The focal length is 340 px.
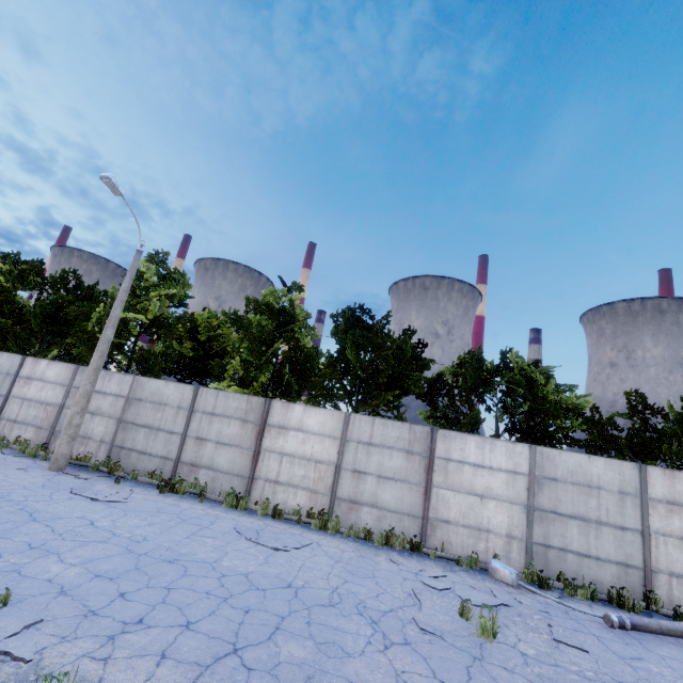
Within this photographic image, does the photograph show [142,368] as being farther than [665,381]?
No

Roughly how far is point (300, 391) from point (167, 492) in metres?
6.54

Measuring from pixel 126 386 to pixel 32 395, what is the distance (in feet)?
15.1

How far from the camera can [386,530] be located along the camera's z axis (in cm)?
1038

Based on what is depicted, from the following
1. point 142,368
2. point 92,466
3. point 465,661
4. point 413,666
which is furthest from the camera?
point 142,368

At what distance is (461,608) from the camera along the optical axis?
6527 mm

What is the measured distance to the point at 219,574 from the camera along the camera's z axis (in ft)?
21.3

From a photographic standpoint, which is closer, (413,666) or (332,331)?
(413,666)

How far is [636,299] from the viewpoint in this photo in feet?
250

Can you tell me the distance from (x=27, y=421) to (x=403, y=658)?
56.6 ft

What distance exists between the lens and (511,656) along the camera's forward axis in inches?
220

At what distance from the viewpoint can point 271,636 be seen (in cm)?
491

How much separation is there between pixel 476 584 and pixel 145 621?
24.8 feet

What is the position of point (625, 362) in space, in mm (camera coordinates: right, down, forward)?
(62669, 4586, 75250)

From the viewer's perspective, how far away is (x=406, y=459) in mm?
11461

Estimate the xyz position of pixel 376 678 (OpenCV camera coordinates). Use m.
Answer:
(0.45, 4.40, 4.46)

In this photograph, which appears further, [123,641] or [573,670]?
[573,670]

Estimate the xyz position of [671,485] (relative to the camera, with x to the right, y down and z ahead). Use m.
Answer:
(9.66, 4.20, 9.98)

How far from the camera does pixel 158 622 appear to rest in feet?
15.6

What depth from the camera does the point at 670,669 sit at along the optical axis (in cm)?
616

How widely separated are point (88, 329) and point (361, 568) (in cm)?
1729

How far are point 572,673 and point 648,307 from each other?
3747 inches

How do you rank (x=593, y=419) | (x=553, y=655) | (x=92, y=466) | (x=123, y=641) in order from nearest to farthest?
(x=123, y=641)
(x=553, y=655)
(x=92, y=466)
(x=593, y=419)
